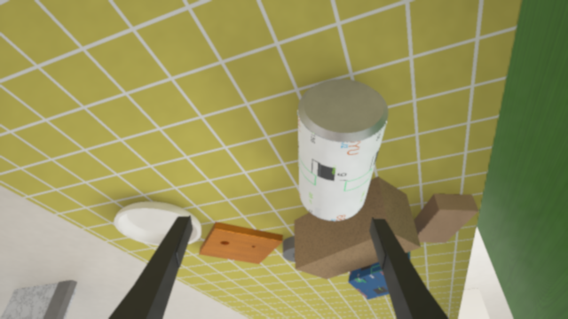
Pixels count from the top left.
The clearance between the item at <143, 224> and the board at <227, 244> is 1.5cm.
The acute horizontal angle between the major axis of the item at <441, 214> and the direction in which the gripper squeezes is 88°.
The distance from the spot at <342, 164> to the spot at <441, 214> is 21.5cm.
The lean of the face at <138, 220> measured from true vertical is 90°.
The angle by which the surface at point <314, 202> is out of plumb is 53°.
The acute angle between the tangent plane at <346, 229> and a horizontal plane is 90°.
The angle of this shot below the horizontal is 38°.
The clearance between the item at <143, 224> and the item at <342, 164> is 16.0cm.
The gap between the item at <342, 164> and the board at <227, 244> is 16.0cm.
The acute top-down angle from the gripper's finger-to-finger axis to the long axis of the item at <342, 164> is 87°.
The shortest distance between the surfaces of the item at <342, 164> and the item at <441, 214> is 11.4cm.
